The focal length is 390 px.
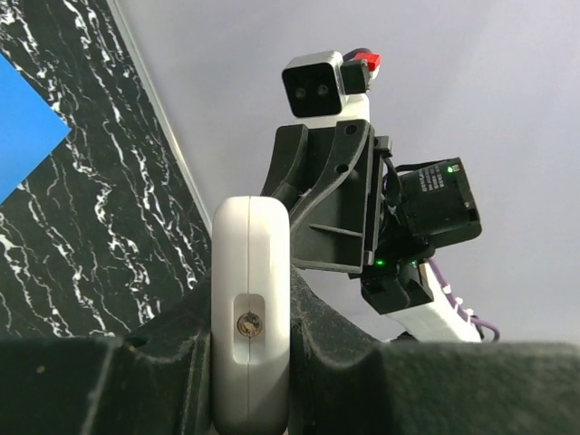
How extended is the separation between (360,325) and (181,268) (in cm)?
41.7

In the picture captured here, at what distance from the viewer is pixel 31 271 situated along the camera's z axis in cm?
44.1

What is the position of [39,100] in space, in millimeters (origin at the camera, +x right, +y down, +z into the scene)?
(-333, -157, 495)

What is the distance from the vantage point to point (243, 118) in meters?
0.793

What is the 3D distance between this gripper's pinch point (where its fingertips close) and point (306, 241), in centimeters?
7.0

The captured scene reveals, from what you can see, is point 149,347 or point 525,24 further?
point 525,24

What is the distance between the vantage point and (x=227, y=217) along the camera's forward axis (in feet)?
0.264

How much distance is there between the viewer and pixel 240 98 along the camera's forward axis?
781 millimetres

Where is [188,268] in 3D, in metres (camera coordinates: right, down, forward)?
(-0.192, 0.096, 0.721)

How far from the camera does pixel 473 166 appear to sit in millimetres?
704

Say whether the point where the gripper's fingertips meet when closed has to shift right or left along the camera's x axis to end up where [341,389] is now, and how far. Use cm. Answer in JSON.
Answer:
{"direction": "right", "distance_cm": 2.0}

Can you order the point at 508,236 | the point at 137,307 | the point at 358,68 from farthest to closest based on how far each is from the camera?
the point at 508,236 → the point at 137,307 → the point at 358,68

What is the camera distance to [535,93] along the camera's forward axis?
25.31 inches

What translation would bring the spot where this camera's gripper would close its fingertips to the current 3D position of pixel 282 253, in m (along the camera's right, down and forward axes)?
(0.012, -0.012, -0.068)

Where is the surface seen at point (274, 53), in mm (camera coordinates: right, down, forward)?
(-31, -309, 736)

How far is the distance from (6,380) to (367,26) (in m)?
0.749

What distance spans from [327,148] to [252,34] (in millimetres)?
555

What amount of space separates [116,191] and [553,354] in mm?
644

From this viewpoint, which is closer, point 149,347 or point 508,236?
point 149,347

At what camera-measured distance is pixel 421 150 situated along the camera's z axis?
720 mm

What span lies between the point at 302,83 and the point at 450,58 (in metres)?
0.473

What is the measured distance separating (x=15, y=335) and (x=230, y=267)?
17.82 inches

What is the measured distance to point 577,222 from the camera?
69.2 centimetres

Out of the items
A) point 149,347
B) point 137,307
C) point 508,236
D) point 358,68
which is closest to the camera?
point 149,347

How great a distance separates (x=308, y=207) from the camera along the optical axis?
216 mm

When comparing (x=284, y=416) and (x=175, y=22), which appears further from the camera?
(x=175, y=22)

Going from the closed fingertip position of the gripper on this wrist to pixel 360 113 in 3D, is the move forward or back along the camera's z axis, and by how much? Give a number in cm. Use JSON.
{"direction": "forward", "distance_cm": 14.5}
